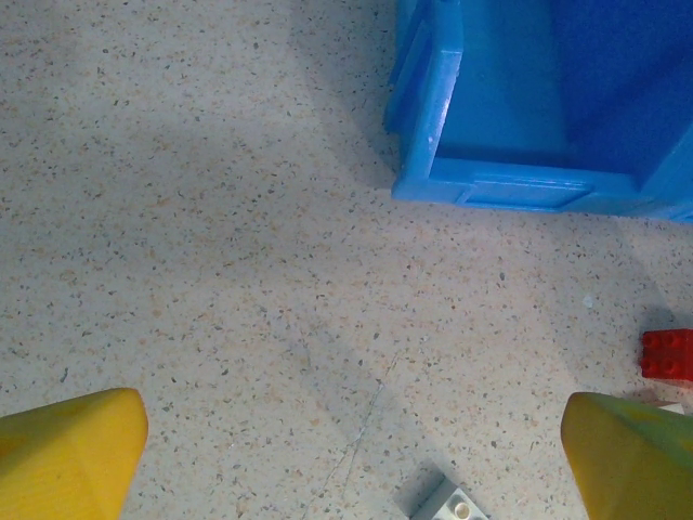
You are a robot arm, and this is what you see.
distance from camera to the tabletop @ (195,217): 26.0 cm.
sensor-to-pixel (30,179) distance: 25.1 cm.
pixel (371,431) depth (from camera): 24.6 cm.
